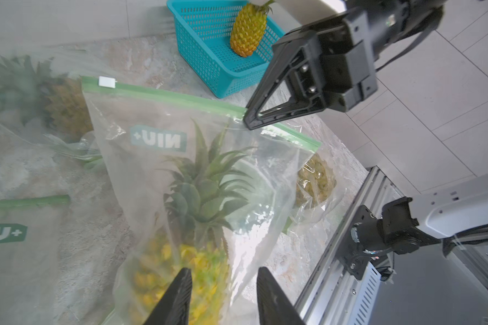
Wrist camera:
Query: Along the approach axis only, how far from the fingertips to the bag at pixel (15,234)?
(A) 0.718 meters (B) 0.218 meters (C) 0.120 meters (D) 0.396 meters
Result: (C)
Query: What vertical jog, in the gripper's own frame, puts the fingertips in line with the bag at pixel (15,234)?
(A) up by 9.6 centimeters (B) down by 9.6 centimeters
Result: (B)
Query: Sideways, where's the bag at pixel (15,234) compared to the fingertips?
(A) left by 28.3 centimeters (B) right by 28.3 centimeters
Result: (A)
